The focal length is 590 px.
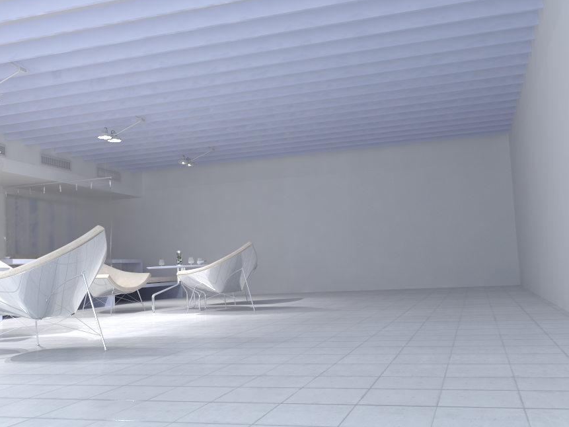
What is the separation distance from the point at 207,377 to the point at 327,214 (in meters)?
8.28

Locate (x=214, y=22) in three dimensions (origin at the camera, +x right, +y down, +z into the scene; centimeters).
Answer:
(-57, -156, 483)

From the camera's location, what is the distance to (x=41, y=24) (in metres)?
4.94

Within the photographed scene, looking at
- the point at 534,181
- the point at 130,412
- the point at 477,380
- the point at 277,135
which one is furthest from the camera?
the point at 277,135

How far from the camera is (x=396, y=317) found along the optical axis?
15.6ft

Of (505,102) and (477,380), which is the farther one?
(505,102)

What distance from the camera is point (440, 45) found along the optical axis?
5625mm

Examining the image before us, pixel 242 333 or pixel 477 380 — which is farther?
pixel 242 333

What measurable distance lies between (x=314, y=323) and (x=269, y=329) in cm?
45

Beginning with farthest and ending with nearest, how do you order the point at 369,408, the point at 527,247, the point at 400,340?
1. the point at 527,247
2. the point at 400,340
3. the point at 369,408

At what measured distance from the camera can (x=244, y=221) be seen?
11.1 m

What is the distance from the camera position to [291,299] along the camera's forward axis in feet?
27.9

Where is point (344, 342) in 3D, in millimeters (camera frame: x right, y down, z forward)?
(349, 745, 3383)

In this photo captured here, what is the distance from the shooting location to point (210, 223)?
11362 millimetres

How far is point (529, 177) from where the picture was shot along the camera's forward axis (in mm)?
6754

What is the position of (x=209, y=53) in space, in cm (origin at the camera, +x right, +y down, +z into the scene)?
(-71, -153, 561)

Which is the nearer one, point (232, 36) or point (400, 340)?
point (400, 340)

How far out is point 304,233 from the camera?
10.8m

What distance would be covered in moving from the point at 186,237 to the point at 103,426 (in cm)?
985

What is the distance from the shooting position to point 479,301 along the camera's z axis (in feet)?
20.4

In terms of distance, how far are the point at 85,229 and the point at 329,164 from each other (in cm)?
434

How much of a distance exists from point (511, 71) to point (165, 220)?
7364 mm

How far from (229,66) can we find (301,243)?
5310 millimetres
